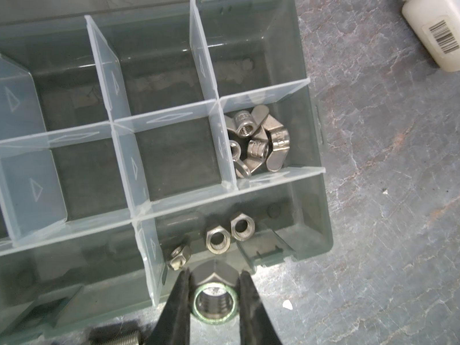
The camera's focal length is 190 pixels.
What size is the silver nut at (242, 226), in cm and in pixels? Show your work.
Actual span ≈ 2.5 cm
Edges: (242, 212), (243, 240)
Apparent span = √((243 - 242)² + (240 - 212)²) = 28 px
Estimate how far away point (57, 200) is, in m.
0.165
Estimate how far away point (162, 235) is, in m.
0.186
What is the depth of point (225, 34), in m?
0.174
